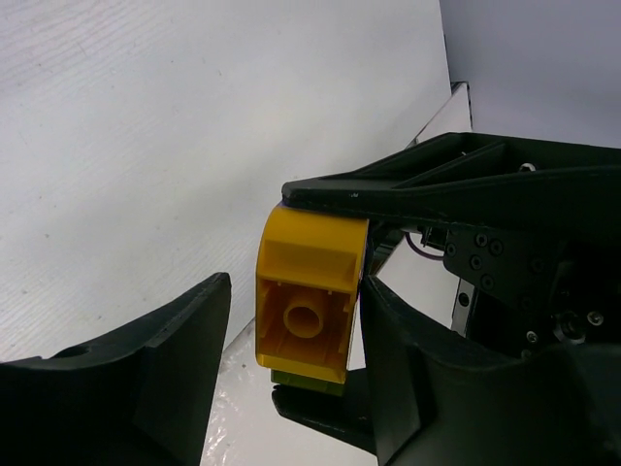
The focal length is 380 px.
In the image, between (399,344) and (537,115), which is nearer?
(399,344)

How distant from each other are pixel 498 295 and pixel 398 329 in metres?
0.079

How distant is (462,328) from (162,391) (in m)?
0.138

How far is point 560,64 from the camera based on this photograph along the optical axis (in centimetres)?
54.9

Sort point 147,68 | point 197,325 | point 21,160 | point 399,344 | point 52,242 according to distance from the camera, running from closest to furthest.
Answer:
1. point 399,344
2. point 197,325
3. point 21,160
4. point 52,242
5. point 147,68

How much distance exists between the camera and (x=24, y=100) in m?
0.226

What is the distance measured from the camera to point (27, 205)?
0.238 metres

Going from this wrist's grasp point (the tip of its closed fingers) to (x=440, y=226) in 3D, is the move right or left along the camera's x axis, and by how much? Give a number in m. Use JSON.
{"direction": "right", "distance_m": 0.045}

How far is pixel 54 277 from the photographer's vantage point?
0.257m

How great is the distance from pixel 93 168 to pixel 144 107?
0.058 metres

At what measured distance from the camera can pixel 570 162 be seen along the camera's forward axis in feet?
0.385

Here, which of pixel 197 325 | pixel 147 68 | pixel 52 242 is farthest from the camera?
pixel 147 68

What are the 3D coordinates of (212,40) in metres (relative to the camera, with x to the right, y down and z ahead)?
(-0.076, -0.162, 0.307)

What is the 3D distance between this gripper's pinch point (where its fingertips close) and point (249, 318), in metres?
0.264

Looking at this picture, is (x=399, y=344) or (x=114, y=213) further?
(x=114, y=213)

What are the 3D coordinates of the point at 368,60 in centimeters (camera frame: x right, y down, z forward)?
(7.5, -21.6, 45.7)

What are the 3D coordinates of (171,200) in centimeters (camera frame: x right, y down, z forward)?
(-11.0, -3.2, 30.8)

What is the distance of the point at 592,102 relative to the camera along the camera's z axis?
1.829 feet

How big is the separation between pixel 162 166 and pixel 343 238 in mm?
225

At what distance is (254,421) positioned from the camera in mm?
435

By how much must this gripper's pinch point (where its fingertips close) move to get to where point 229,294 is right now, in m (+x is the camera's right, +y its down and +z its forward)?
(-0.025, 0.005, 0.001)

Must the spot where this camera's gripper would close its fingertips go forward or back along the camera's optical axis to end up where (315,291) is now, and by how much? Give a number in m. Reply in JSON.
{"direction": "back", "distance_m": 0.023}

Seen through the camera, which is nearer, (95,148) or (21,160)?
(21,160)

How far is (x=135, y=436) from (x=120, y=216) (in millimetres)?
242

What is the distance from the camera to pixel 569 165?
11.8cm

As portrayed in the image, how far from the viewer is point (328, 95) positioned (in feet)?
1.374

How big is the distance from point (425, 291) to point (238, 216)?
46.9 cm
